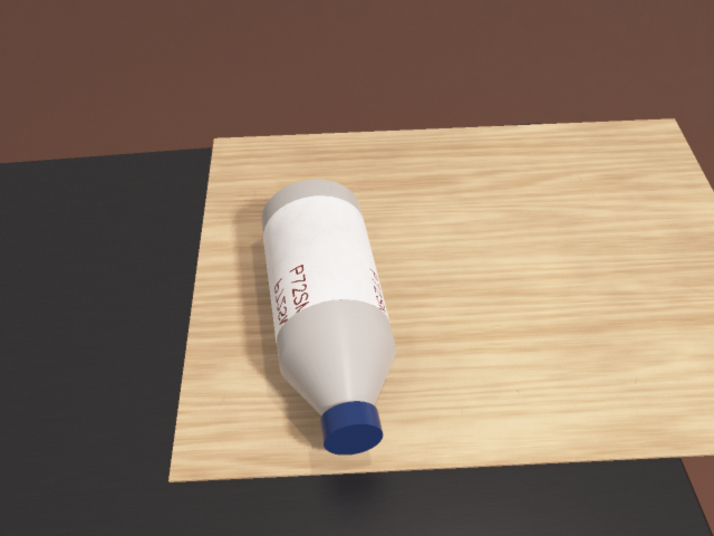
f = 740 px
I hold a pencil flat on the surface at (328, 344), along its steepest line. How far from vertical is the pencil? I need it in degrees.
58 degrees
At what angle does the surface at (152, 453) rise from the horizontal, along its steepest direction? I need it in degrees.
0 degrees
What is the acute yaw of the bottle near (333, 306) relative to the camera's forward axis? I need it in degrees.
9 degrees
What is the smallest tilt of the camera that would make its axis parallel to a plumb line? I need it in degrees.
41 degrees
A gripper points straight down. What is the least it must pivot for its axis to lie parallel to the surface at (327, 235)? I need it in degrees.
81 degrees
